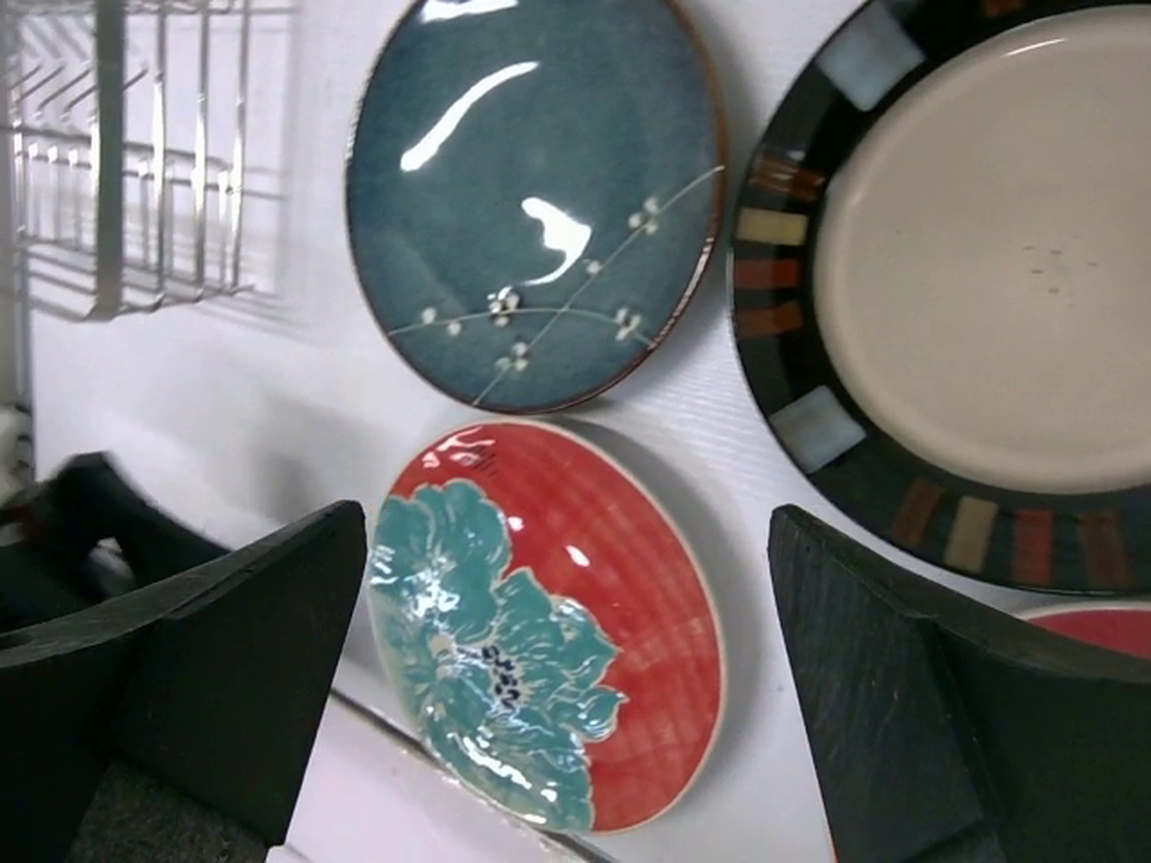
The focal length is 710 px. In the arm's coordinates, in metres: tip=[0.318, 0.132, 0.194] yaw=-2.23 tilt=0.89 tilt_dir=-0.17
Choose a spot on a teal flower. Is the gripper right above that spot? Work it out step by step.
Teal flower: pixel (497, 664)
Going straight down, the gripper lands at: (772, 436)
Offset right in the picture ~ -0.154 m
Offset up in the picture ~ -0.141 m
Picture right, in the arm's axes = (cos(yaw), sin(yaw)) = (cos(-2.23), sin(-2.23)) = (-0.612, -0.790)
Picture up, in the arm's axes = (-sin(yaw), cos(yaw)) = (0.790, -0.612)
Move = offset right * picture right + offset up * picture up = -0.154 * (-0.612, -0.790) + (-0.141) * (0.790, -0.612) = (-0.017, 0.208) m
New position = tip + move = (0.318, 0.132) + (-0.017, 0.208) = (0.301, 0.340) m
Distance to move = sqrt((-0.017)**2 + 0.208**2) = 0.209 m
Lined up (within 0.02 m)? 0.209 >= 0.02, so no
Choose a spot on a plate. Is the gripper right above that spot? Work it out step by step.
Plate: pixel (536, 160)
Going straight down, the gripper lands at: (772, 436)
Offset right in the picture ~ -0.124 m
Offset up in the picture ~ 0.124 m
Picture right, in the arm's axes = (cos(yaw), sin(yaw)) = (cos(-2.23), sin(-2.23)) = (-0.612, -0.790)
Picture up, in the arm's axes = (-sin(yaw), cos(yaw)) = (0.790, -0.612)
Move = offset right * picture right + offset up * picture up = -0.124 * (-0.612, -0.790) + 0.124 * (0.790, -0.612) = (0.174, 0.022) m
New position = tip + move = (0.318, 0.132) + (0.174, 0.022) = (0.492, 0.154) m
Distance to move = sqrt(0.174**2 + 0.022**2) = 0.175 m
Lined up (within 0.02 m)? 0.175 >= 0.02, so no
